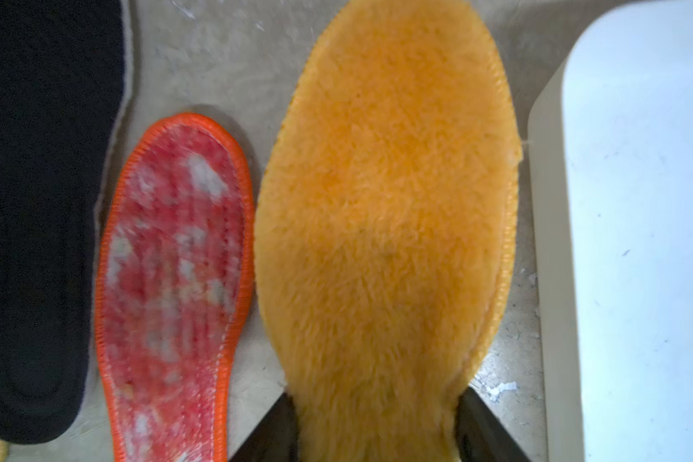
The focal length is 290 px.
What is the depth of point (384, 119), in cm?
8.0
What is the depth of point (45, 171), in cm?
13.7
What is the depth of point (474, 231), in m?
0.081
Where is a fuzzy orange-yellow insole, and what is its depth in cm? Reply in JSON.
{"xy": [384, 191], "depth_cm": 8.2}
